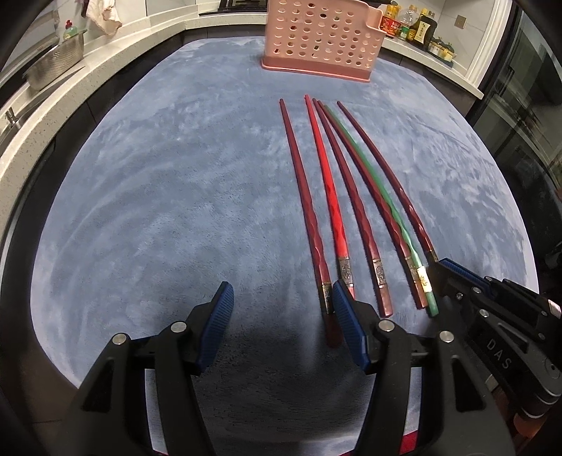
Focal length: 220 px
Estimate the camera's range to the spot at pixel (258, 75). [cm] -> The spot at pixel (258, 75) is at a depth of 25.2 cm.
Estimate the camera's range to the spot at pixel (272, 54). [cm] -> The spot at pixel (272, 54) is at a depth of 24.5 cm.
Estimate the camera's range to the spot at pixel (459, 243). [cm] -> The spot at pixel (459, 243) is at a depth of 15.4 cm.
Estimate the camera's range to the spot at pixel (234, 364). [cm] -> The spot at pixel (234, 364) is at a depth of 10.3 cm.
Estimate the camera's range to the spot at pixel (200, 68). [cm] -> The spot at pixel (200, 68) is at a depth of 26.1 cm.
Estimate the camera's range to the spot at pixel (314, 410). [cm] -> The spot at pixel (314, 410) is at a depth of 9.2 cm.
